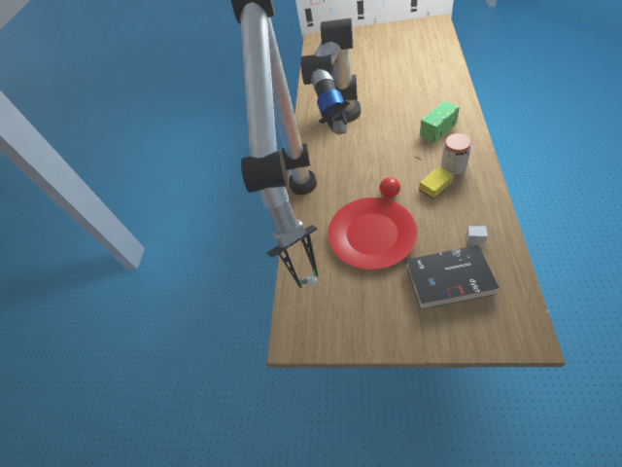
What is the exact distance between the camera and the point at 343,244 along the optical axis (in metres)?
1.148

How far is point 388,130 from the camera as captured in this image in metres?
1.419

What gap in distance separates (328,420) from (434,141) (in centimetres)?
116.4

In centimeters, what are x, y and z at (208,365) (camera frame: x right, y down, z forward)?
(-47.7, 61.3, 180.0)

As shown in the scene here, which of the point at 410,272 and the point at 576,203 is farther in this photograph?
the point at 576,203

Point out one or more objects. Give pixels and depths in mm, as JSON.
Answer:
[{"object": "block", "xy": [476, 235], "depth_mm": 1042}, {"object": "sponge", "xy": [435, 182], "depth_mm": 1192}, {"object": "box", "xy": [438, 121], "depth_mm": 1302}, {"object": "jar", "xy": [456, 154], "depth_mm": 1175}]

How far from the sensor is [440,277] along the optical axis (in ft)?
3.303

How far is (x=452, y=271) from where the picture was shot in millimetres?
1011

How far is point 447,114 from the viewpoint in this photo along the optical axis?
4.315ft

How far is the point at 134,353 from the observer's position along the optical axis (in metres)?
1.896

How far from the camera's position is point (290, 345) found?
100.2 centimetres

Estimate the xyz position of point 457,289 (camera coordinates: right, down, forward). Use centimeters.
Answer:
(37.1, 14.2, 98.1)

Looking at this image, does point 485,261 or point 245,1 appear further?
point 485,261

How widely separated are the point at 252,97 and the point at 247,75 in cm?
4.8

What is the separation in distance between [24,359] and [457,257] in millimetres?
2159

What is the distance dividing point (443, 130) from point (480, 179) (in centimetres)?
23.5

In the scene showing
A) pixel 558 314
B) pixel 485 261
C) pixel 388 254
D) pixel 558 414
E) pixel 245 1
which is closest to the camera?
pixel 245 1

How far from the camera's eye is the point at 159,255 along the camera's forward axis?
7.327 ft
